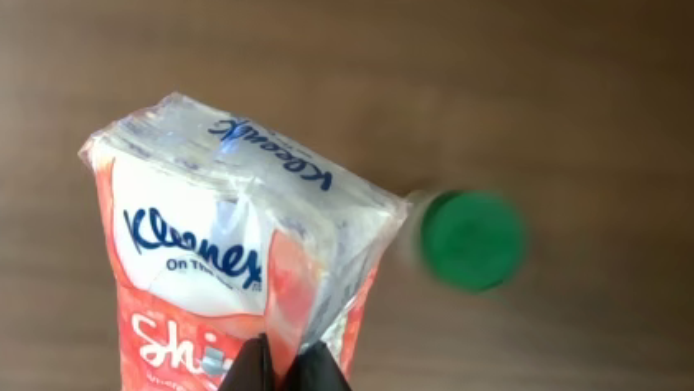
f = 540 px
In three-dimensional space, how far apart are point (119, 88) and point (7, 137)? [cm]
Around 9.0 cm.

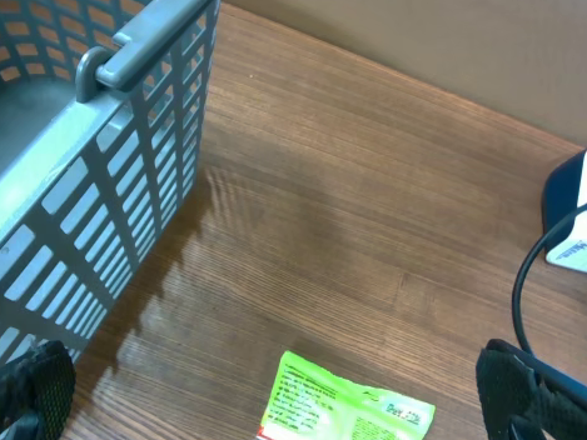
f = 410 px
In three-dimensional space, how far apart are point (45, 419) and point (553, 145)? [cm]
Around 63.7 cm.

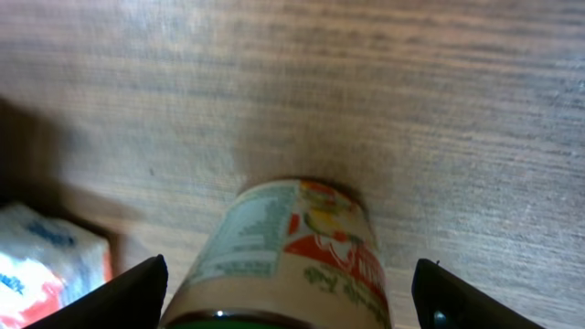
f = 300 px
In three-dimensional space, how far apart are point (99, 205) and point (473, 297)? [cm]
Around 15.2 cm.

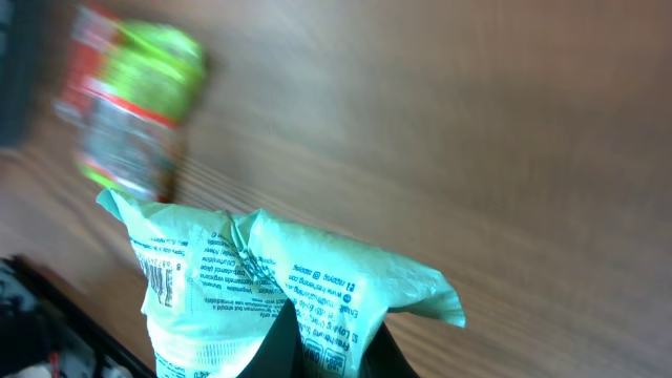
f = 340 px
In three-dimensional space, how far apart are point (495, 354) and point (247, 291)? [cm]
Around 18.6 cm.

